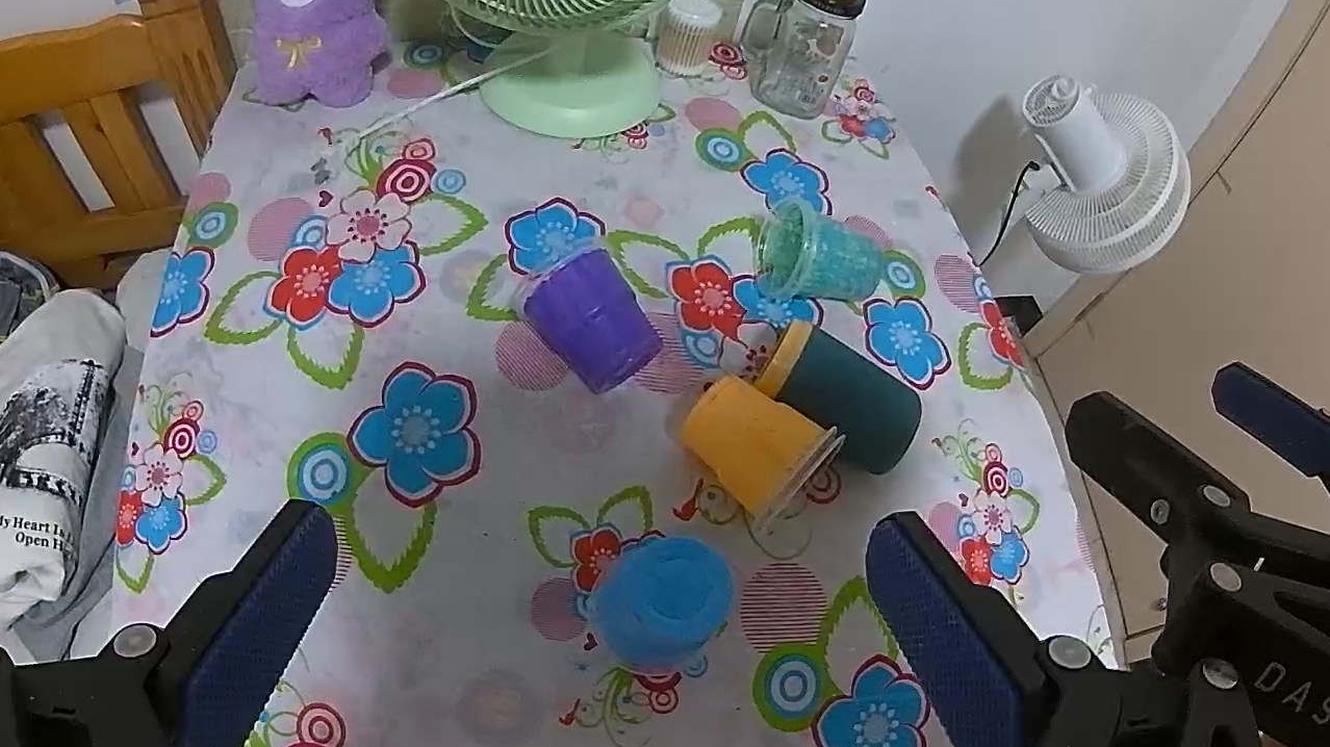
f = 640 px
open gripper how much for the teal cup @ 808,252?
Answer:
2.4 inches.
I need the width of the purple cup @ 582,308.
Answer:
2.4 inches.
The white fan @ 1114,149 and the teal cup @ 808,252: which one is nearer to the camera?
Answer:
The teal cup.
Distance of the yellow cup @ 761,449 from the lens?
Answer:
13.6 inches.
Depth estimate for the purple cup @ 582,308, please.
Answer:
15.3 inches.
